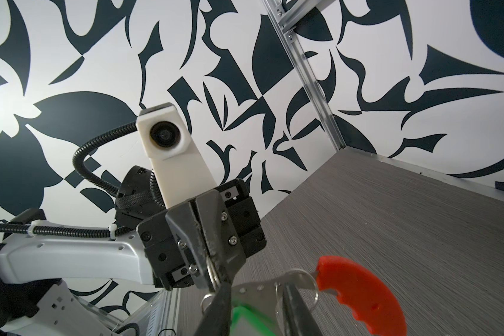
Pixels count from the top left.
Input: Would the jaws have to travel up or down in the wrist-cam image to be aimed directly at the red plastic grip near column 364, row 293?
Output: Down.
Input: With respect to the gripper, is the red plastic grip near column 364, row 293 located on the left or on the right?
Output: Right.
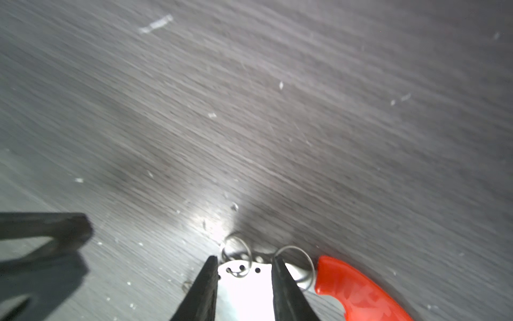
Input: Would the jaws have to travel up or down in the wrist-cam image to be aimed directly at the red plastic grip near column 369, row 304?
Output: Down.
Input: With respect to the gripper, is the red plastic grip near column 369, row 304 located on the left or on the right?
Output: Right.
